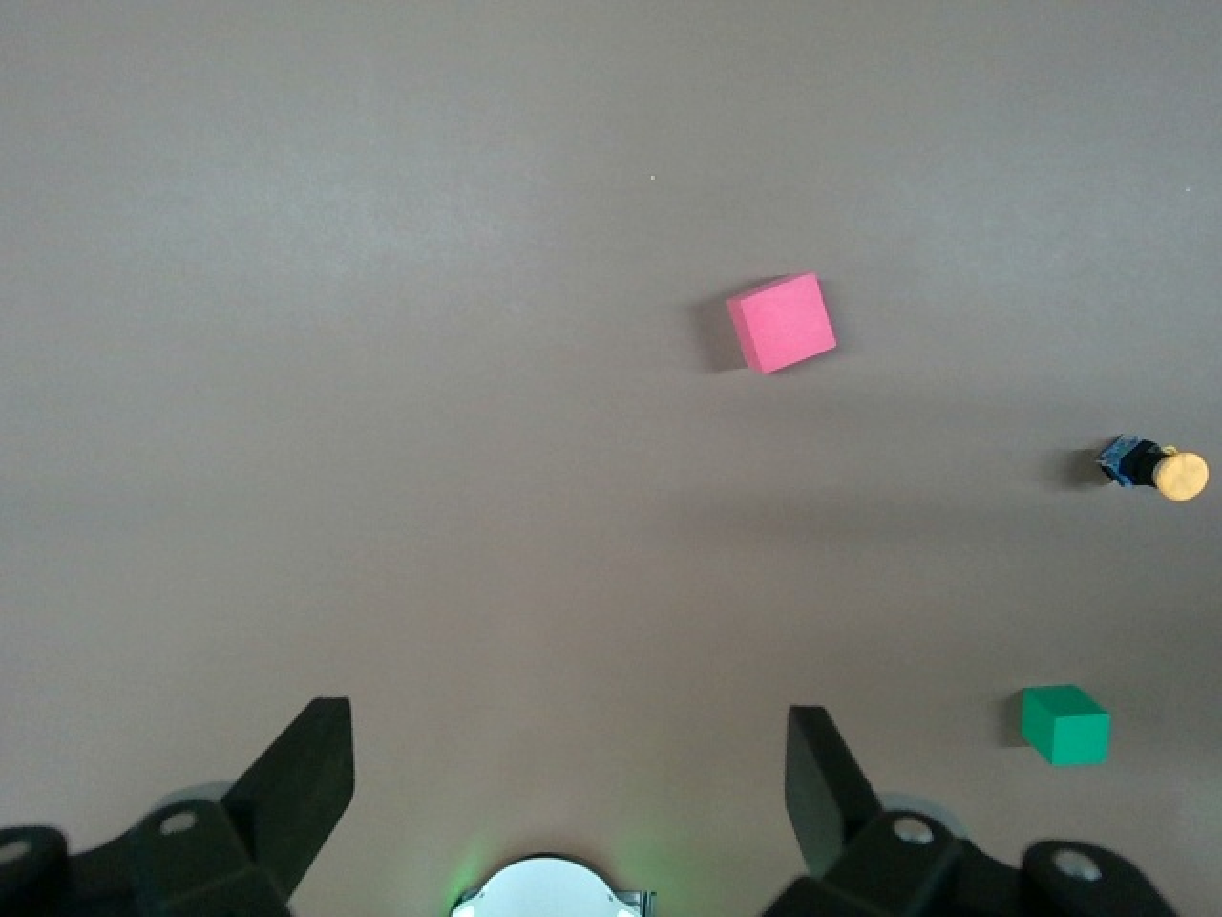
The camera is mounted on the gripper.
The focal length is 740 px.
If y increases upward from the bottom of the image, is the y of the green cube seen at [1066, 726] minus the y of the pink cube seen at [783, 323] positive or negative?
negative
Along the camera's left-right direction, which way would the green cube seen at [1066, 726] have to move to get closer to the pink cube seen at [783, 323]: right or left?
left
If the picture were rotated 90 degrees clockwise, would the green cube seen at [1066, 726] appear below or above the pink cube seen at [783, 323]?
below
